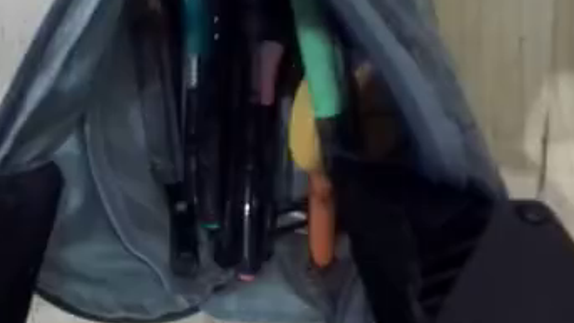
Out of point column 387, row 30 and point column 541, row 24, the one further from the camera is point column 541, row 24.
Point column 148, row 208 and point column 541, row 24 sit about 152 mm from each other.
Point column 148, row 208 lies at roughly 228 mm from the camera.
Seen from the camera, point column 387, row 49 lies at a depth of 177 mm.
The 3D distance between point column 171, row 240 and point column 569, row 89 comes to 150 mm.
